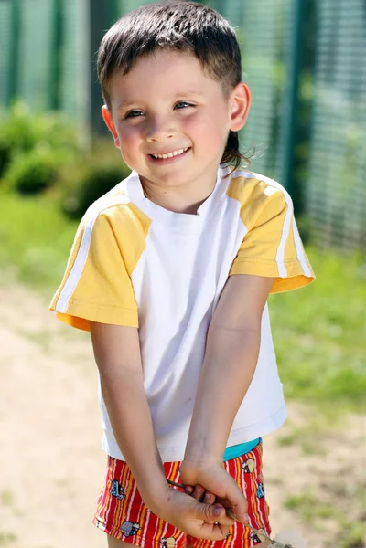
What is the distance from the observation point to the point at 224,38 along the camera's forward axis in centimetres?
325

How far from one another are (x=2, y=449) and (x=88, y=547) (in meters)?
1.31

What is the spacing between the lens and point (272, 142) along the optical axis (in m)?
12.8

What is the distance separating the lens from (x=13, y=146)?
19285mm

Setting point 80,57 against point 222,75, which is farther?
point 80,57

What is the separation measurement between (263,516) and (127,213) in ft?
2.67

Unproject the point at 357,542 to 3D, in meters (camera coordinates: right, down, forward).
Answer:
(0.59, 0.92, 5.13)

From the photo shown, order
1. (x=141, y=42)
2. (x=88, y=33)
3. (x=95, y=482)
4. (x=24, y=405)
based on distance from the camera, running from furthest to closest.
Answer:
(x=88, y=33) > (x=24, y=405) > (x=95, y=482) > (x=141, y=42)

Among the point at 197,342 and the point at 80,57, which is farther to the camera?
the point at 80,57

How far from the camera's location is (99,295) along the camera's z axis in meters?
3.17

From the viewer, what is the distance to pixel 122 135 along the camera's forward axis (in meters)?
3.19

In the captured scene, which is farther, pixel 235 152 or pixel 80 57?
pixel 80 57

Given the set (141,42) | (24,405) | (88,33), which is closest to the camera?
(141,42)

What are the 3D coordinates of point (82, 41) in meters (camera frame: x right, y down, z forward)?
(-1.16, -2.69, 17.39)

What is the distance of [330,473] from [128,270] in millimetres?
2972

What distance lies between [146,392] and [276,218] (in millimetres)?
485

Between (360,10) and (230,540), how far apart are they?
7802mm

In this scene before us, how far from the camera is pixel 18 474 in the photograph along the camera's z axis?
6.10 metres

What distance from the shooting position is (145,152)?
10.4 ft

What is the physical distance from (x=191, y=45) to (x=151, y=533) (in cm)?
109

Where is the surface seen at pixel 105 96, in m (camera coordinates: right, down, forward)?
(-0.17, -0.39, 3.32)

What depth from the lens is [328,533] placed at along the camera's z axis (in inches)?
207

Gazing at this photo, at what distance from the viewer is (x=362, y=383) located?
7289mm
